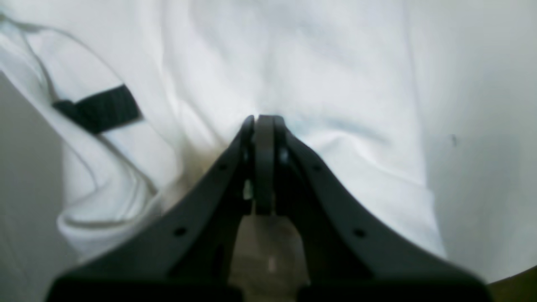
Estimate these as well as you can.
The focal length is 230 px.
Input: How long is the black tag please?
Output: 1.7 inches
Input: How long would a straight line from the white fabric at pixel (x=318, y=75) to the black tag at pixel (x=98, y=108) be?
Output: 5.6 inches
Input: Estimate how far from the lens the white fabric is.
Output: 5.2 inches
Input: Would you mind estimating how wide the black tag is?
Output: 1.0 inches
